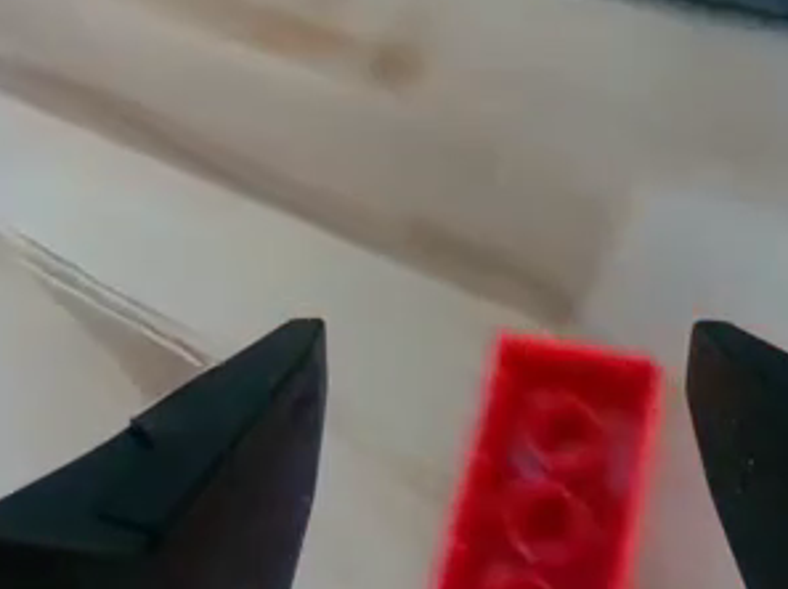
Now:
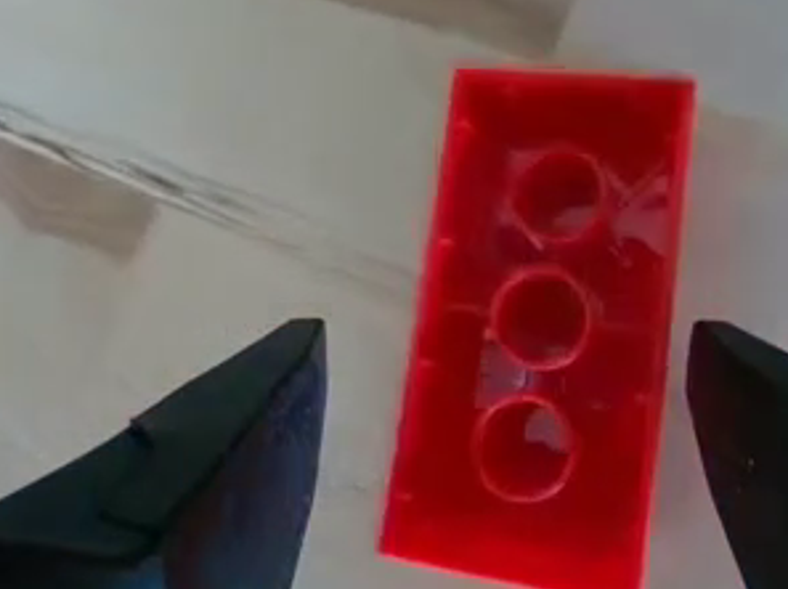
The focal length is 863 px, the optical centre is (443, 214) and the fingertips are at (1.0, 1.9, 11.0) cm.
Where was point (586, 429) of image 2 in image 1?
out of view
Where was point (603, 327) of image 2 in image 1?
[589, 527]
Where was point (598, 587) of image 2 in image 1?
out of view
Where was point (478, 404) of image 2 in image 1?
[497, 573]
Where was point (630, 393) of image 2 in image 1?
[603, 581]
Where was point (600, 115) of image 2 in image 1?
[597, 379]
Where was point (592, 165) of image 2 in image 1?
[590, 415]
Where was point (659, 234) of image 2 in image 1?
[631, 467]
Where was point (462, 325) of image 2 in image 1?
[486, 520]
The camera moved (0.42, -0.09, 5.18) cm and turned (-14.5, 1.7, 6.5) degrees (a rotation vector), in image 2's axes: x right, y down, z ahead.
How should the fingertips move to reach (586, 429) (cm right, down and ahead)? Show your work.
Same point in image 1: out of view, so can't triangulate
Estimated depth ≈ 10.1 cm
Right of the camera = (x − centre x) × depth / focal length = (586 − 443) × 10.1 / 863 = 1.7 cm
Down from the camera = (y − centre y) × depth / focal length = (429 − 214) × 10.1 / 863 = 2.5 cm
Offset = (right, down, depth) − fingertips = (1.7, 2.5, 10.1) − (1.0, 1.9, 11.0) = (0.7, 0.6, -0.9) cm
Between the fingers? yes
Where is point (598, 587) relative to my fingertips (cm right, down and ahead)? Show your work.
Same point in image 1: out of view, so can't triangulate
Estimated depth ≈ 9.8 cm
Right of the camera = (x − centre x) × depth / focal length = (598 − 443) × 9.8 / 863 = 1.8 cm
Down from the camera = (y − centre y) × depth / focal length = (587 − 214) × 9.8 / 863 = 4.2 cm
Offset = (right, down, depth) − fingertips = (1.8, 4.2, 9.8) − (1.0, 1.9, 11.0) = (0.8, 2.3, -1.2) cm
Between the fingers? no
